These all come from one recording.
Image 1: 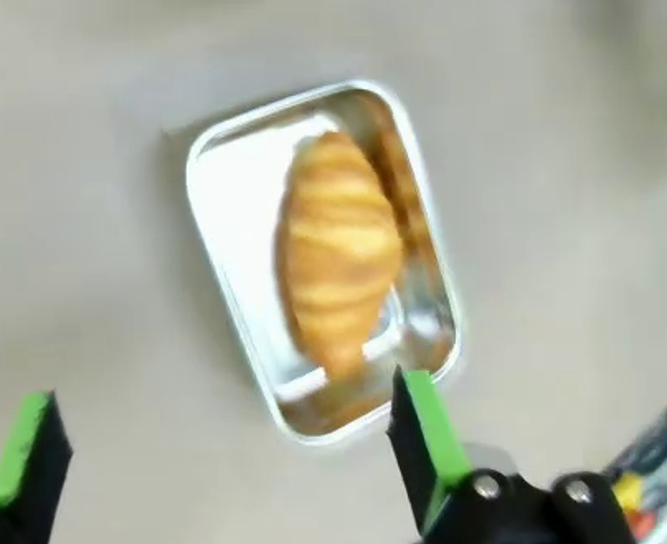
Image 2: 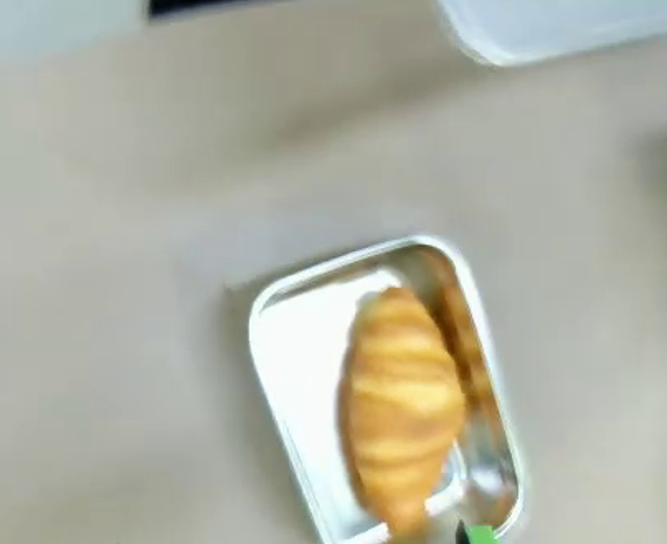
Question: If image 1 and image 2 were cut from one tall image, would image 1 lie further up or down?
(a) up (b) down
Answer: (b) down

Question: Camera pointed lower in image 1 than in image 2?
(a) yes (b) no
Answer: (a) yes

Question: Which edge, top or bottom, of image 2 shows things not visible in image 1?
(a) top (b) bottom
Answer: (a) top

